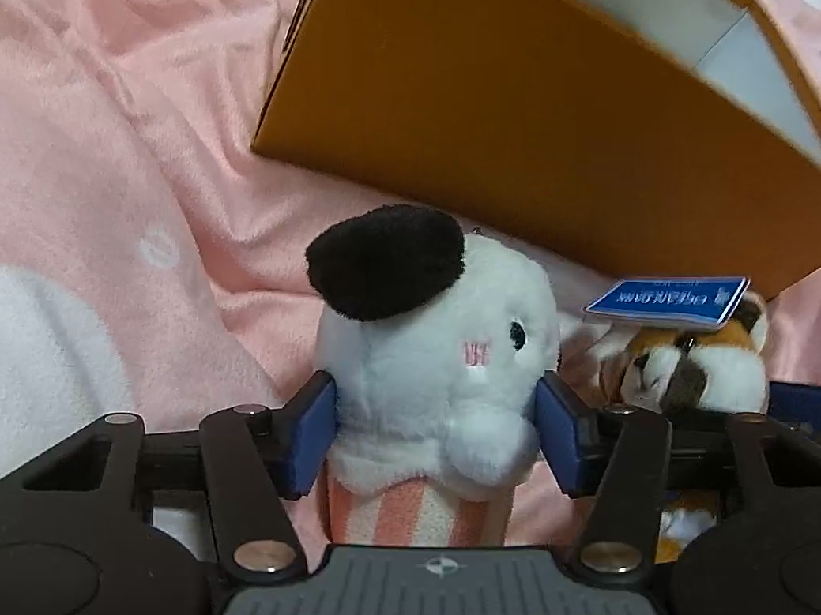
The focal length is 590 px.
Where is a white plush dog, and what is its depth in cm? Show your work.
Position in the image: (438, 357)
Endpoints: (425, 207), (449, 490)
Span in pixels = √((449 - 425)² + (490 - 207)²) = 284 px
Real span ≈ 6.4 cm
Distance from the camera = focal length × real span / span in pixels = 590 × 6.4 / 284 = 13.3 cm
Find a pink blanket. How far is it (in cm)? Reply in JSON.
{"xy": [4, 33], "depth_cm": 13.3}
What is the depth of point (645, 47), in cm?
16.7
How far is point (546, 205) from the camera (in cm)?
23.0
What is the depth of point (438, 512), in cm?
12.7
